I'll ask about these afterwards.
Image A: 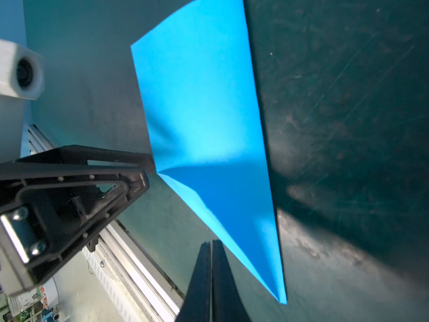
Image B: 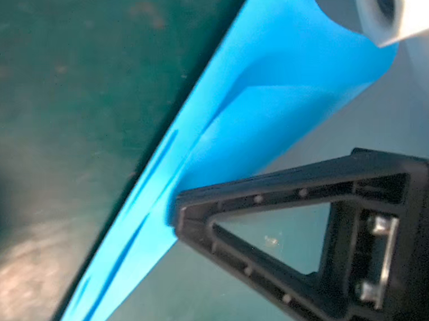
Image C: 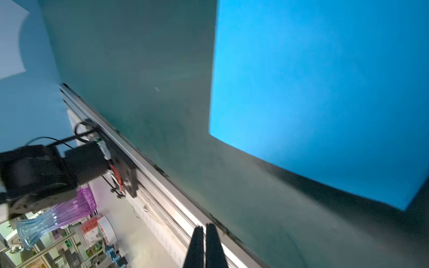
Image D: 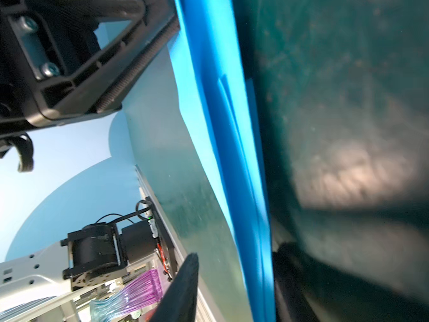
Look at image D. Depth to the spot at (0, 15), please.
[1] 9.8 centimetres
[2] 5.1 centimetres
[1]
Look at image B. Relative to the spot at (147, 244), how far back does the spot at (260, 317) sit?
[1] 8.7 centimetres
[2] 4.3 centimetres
[1]
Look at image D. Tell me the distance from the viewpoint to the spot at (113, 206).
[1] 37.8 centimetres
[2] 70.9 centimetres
[2]
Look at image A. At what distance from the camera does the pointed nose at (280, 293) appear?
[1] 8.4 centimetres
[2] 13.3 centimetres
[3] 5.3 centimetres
[2]
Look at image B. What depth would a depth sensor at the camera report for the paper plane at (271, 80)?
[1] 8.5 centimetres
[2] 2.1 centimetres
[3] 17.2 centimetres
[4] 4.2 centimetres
[3]
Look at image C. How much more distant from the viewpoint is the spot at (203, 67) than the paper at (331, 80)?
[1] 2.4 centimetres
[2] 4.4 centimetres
[2]
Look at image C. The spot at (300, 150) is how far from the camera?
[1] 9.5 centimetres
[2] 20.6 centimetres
[1]
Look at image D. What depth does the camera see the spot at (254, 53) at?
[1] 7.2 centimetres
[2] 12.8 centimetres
[1]
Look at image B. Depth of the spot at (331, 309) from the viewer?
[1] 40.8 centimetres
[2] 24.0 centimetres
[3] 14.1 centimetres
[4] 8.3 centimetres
[3]
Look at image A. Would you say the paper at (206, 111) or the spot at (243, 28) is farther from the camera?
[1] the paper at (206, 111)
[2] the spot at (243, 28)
[1]
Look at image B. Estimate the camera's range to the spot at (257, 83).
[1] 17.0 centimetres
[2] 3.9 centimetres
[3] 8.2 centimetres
[1]
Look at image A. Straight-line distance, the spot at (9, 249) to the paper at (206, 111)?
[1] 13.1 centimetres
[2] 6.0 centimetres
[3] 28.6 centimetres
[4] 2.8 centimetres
[1]
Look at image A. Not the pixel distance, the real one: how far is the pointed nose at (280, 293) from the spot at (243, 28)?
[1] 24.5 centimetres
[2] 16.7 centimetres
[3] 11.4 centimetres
[2]
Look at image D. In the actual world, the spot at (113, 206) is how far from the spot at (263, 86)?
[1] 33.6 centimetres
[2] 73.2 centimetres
[2]
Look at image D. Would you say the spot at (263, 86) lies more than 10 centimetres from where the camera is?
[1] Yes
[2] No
[2]
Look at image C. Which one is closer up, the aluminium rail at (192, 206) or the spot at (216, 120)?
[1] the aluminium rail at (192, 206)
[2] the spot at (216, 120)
[2]
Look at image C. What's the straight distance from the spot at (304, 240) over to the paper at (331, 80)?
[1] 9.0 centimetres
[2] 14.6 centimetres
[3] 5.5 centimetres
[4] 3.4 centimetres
[1]
